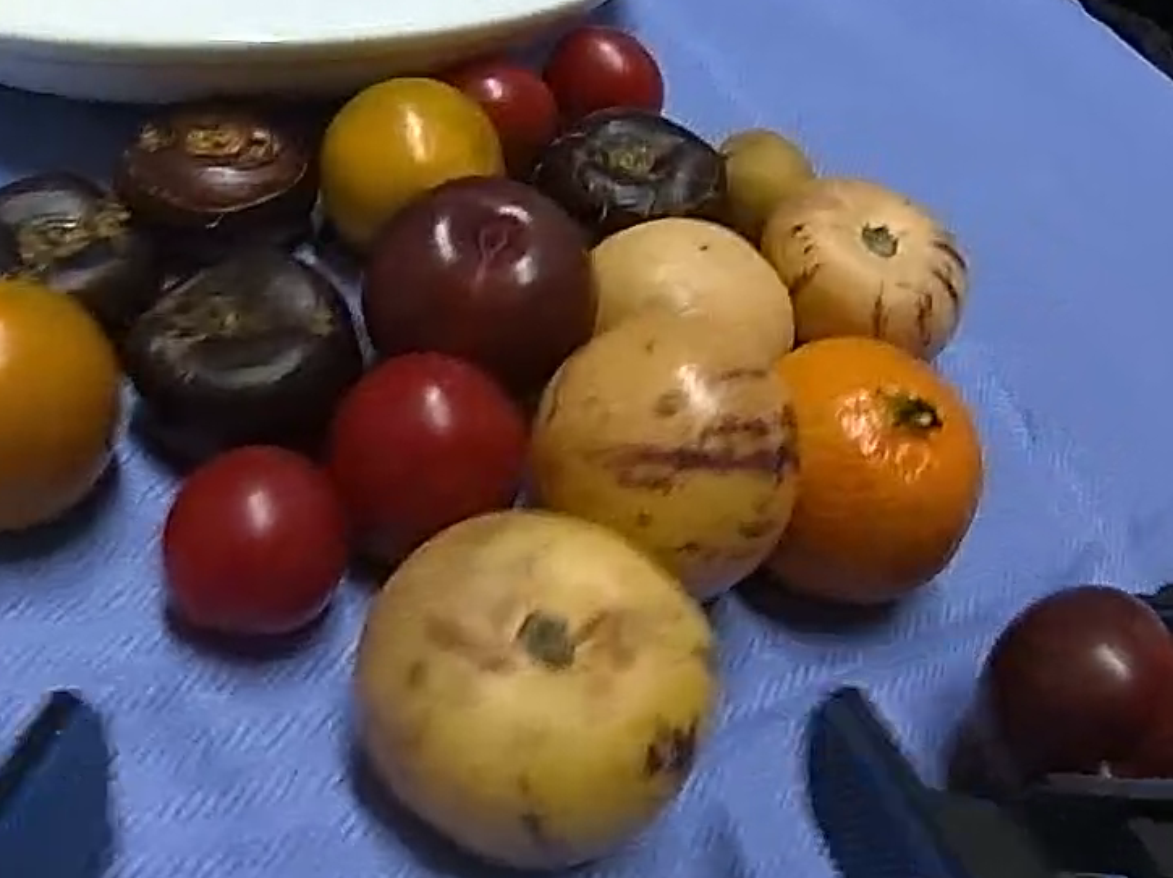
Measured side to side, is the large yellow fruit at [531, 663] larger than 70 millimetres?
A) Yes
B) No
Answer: B) No
